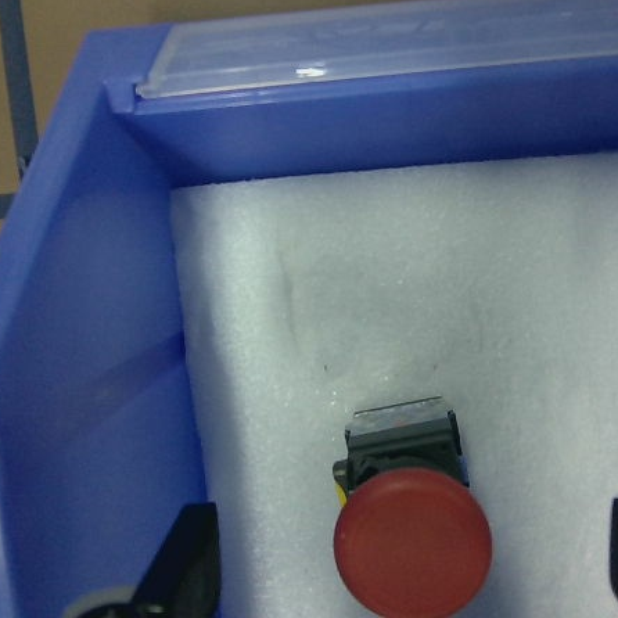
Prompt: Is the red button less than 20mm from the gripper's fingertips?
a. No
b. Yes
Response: b.

